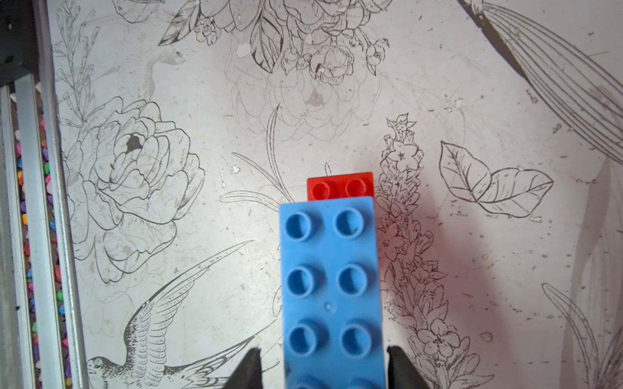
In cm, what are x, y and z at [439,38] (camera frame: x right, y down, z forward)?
(8.6, -9.7, 18.4)

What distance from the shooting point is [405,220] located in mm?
172

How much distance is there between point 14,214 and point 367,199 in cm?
32.6

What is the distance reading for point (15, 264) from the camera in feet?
0.808

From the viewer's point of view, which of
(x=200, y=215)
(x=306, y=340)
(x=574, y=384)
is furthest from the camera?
(x=200, y=215)

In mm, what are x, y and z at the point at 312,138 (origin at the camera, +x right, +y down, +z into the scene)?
(2, -36, 195)

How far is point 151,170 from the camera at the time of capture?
0.225 m

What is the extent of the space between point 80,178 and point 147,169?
0.067 metres

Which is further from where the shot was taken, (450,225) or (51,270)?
(51,270)

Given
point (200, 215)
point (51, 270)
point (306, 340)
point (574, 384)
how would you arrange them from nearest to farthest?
point (306, 340) < point (574, 384) < point (200, 215) < point (51, 270)

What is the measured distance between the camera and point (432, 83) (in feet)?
0.592

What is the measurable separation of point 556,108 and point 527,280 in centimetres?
9.8

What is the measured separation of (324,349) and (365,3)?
211 millimetres

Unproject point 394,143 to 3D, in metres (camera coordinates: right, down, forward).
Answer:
(0.056, -0.031, 0.181)

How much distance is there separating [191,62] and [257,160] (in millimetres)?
98

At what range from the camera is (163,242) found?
0.213m

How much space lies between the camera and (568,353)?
142 mm

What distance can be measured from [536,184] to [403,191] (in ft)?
0.250

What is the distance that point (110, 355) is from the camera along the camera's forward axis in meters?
0.211

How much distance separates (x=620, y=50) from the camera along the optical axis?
15.6 cm

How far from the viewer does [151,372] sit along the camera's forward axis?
20.1 centimetres

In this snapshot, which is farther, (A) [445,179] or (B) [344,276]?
(A) [445,179]

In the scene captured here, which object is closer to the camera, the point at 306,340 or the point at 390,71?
the point at 306,340
